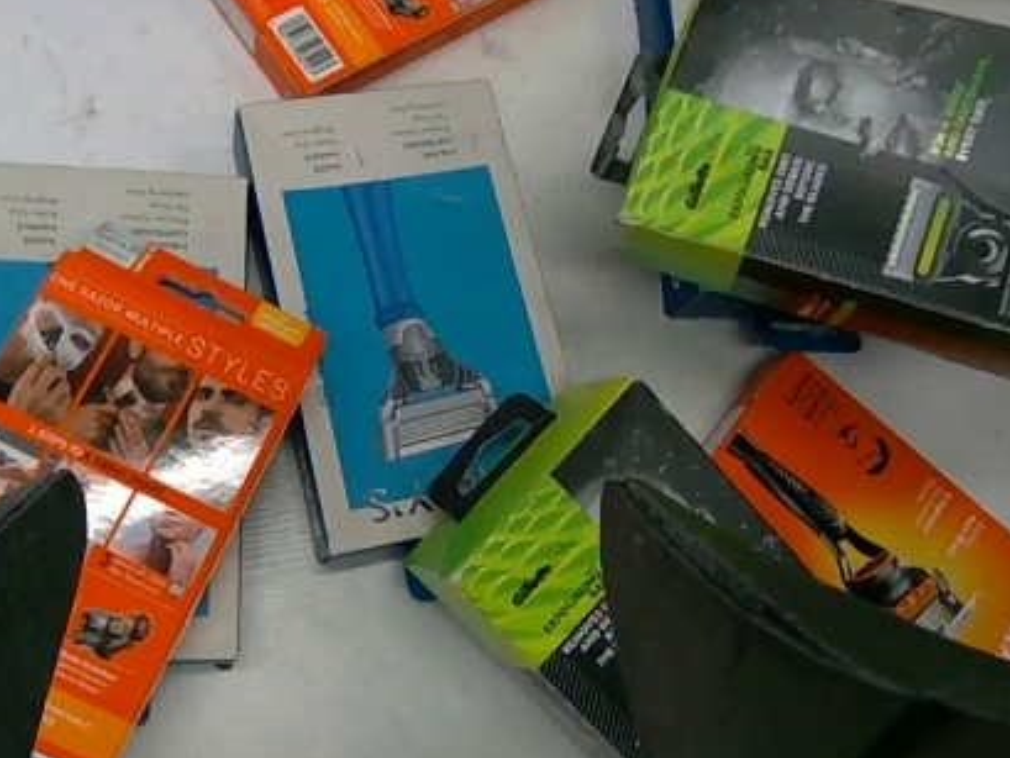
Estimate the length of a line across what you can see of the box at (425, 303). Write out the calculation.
Actual span ~ 9.4 cm
Opposite edges: (319, 325), (539, 281)
Apparent span = sqrt((539 - 319)**2 + (325 - 281)**2) = 224 px
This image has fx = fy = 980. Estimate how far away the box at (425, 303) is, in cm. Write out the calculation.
Depth = focal length * actual span / apparent span = 980 * 9.4 / 224 = 41.1 cm
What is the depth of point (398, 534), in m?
0.363
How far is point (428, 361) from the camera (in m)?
0.385
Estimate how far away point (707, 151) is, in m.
0.325
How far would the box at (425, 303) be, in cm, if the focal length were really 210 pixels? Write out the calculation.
Depth = focal length * actual span / apparent span = 210 * 9.4 / 224 = 8.8 cm
